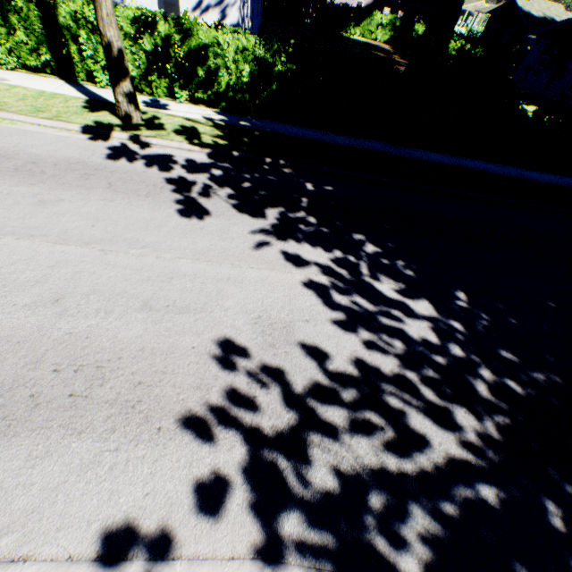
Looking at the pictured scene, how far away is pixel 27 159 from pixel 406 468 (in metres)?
9.50

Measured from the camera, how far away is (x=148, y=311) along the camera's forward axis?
14.6 ft

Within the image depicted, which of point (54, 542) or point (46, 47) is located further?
point (46, 47)

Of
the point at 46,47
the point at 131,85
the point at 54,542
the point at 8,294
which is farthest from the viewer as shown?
the point at 46,47

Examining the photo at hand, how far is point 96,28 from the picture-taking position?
8.75 meters

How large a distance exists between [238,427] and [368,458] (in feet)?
5.54

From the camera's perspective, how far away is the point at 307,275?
559 centimetres

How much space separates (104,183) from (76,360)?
441 cm

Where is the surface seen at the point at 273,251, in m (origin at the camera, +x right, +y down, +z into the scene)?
(-0.25, -0.71, 5.89)

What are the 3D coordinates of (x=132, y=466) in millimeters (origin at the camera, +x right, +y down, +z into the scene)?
(-1692, 1997, 3156)

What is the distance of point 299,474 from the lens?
3.37 m

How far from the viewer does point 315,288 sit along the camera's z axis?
541 cm

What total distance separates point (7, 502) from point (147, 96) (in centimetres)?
1143

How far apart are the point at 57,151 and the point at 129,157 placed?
158 cm

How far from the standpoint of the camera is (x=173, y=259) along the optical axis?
5.27 m

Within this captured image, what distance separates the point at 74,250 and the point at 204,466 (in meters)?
4.22

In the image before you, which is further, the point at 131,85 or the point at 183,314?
the point at 131,85

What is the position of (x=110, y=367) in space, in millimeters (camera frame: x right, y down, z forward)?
(-2336, 1088, 3805)

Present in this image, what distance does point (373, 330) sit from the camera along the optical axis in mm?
4973

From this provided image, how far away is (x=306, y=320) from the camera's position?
4879 mm

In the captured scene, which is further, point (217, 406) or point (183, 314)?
point (183, 314)

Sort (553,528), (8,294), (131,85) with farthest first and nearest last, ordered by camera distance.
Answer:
(131,85)
(8,294)
(553,528)

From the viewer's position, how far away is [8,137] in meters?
6.99
